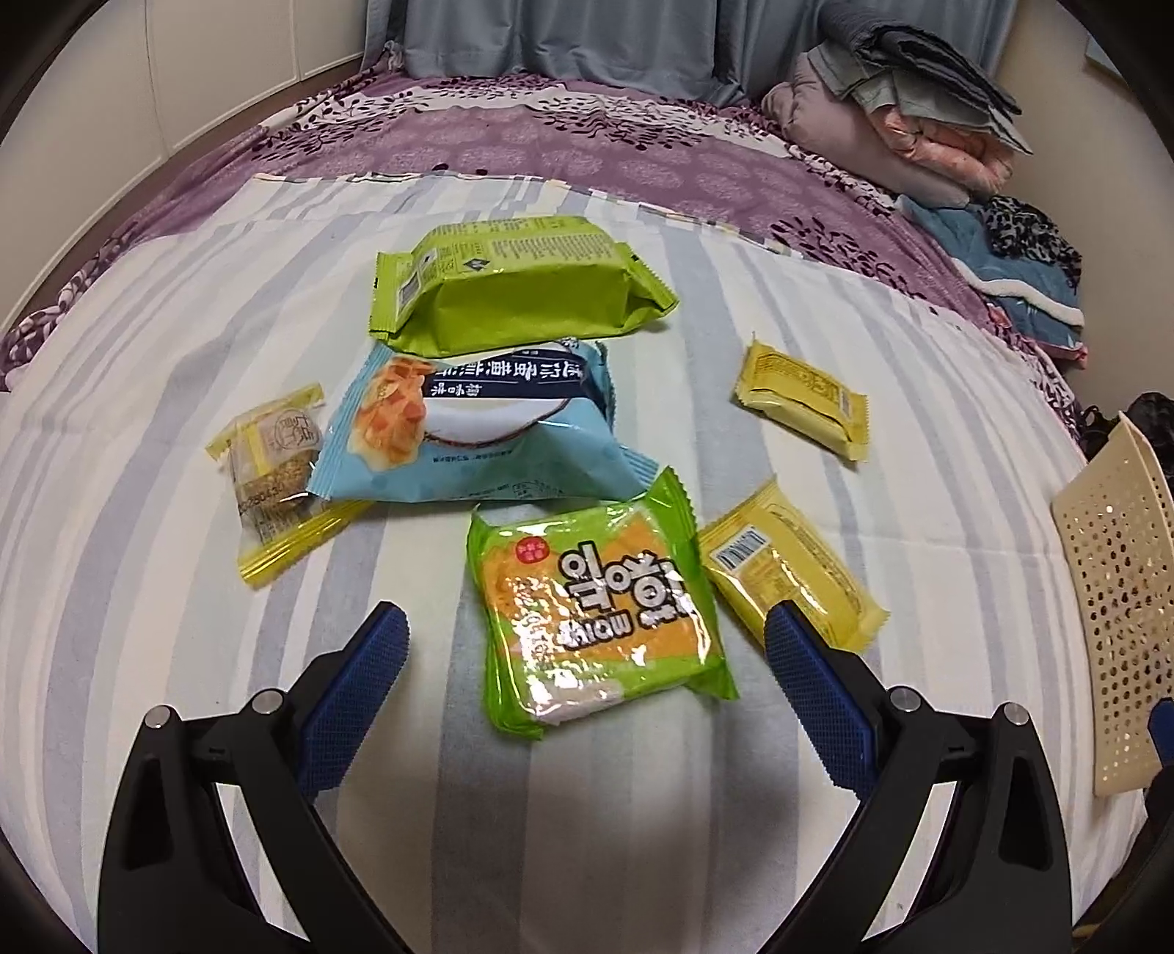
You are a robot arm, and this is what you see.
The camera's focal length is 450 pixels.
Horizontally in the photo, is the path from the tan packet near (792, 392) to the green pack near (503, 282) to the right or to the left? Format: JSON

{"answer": "left"}

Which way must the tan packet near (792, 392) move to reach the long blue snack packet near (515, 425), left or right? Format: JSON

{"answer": "left"}

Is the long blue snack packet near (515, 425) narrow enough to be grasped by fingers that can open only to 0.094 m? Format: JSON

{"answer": true}

